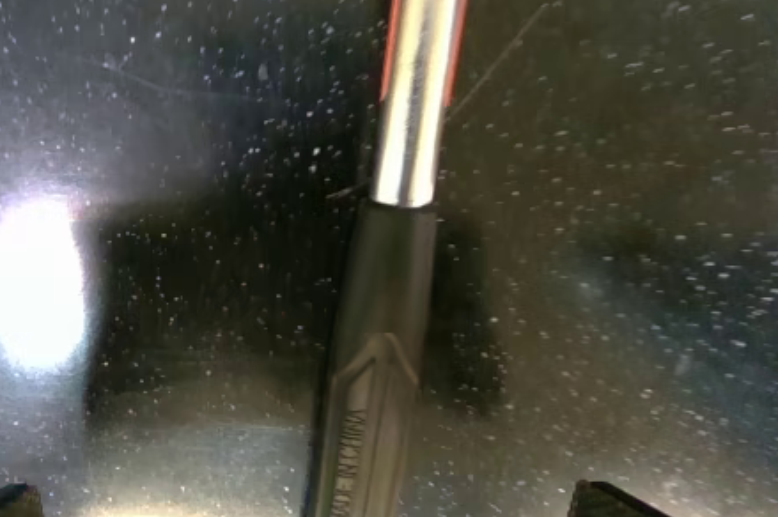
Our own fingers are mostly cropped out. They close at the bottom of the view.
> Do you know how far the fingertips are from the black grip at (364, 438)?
0.5 in
